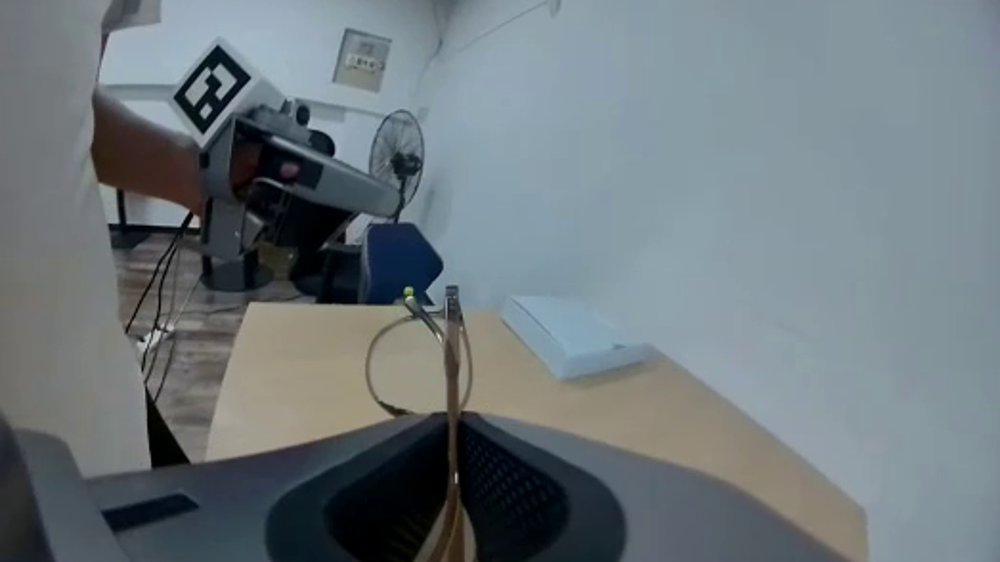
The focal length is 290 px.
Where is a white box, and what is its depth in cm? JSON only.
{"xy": [576, 331], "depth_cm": 60.5}
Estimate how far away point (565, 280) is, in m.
1.082
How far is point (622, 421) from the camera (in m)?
0.443
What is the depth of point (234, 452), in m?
0.242
